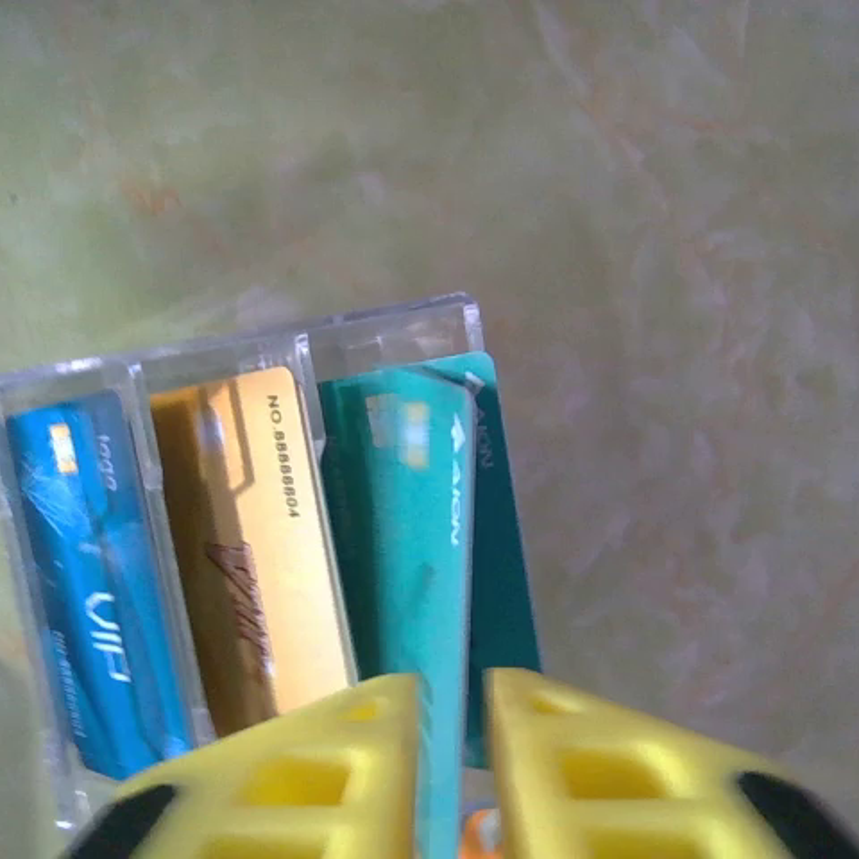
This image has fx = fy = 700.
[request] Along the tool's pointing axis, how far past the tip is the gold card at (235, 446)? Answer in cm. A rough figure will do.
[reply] 6 centimeters
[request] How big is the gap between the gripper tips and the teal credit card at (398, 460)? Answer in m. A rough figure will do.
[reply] 0.05 meters
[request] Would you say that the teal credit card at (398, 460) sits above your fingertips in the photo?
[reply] Yes
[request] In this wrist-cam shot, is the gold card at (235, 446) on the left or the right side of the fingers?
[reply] Left
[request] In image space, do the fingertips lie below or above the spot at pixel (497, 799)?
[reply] Above
